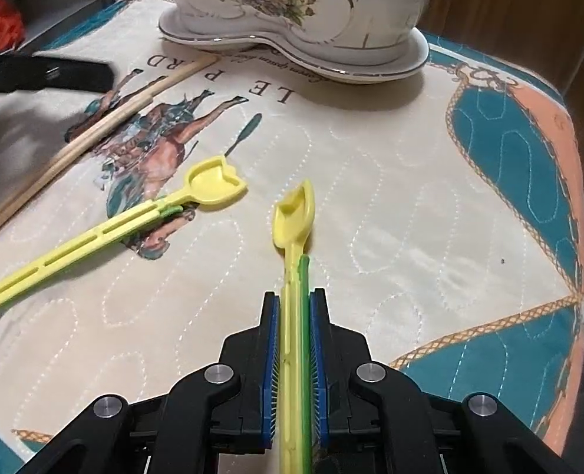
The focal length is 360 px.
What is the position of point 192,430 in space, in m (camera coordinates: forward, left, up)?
(0.064, 0.020, -0.039)

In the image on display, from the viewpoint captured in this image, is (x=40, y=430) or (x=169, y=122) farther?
(x=169, y=122)

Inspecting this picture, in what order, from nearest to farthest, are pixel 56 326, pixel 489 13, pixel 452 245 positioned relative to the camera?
pixel 56 326 < pixel 452 245 < pixel 489 13

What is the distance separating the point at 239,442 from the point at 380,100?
0.190 metres

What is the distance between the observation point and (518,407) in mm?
107

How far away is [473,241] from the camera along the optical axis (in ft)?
0.479

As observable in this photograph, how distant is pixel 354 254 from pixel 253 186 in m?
0.055

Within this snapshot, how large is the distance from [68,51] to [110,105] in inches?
4.37

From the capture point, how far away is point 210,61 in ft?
0.709

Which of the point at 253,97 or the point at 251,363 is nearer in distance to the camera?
the point at 251,363

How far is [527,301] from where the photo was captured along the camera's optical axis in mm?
130

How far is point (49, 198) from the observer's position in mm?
155

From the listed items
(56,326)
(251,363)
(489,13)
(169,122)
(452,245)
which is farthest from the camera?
(489,13)

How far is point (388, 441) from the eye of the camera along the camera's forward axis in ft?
0.197

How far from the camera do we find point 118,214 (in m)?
0.151

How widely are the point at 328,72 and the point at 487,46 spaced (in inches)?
37.92

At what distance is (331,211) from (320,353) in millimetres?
77

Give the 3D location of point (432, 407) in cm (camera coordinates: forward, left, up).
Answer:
(7.2, -3.2, -3.9)

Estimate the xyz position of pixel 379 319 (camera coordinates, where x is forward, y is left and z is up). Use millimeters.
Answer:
(129, -32, -31)

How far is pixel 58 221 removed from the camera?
0.485 ft

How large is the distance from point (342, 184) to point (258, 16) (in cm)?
11.8

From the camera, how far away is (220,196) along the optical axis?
15.3 centimetres
